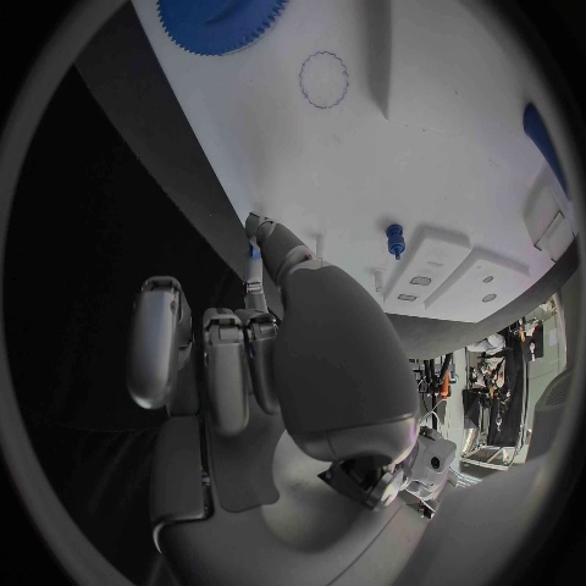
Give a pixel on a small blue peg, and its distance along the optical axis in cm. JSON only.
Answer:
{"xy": [394, 238], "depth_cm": 10.7}

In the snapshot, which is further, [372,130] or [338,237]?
[338,237]

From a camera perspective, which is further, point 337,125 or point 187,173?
point 187,173

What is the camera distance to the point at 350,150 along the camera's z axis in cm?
7.7

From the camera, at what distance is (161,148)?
0.089 metres

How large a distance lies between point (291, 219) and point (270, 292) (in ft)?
0.584

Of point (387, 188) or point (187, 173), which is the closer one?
point (387, 188)

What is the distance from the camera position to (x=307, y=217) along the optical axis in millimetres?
129

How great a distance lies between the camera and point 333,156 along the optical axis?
0.272 feet

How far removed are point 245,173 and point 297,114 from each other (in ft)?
0.171

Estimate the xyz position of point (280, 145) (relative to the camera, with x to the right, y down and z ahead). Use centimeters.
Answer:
(-0.5, -7.1, 8.4)

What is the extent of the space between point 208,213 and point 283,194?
88 millimetres

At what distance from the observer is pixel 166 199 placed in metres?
0.139

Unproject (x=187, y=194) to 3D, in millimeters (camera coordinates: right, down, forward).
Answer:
(-100, -77, 133)

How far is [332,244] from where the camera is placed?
0.149 metres

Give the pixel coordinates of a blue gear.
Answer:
(220, 18)

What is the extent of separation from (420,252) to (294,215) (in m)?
0.110

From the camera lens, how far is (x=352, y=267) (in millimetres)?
171

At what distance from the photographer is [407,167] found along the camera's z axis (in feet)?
0.236
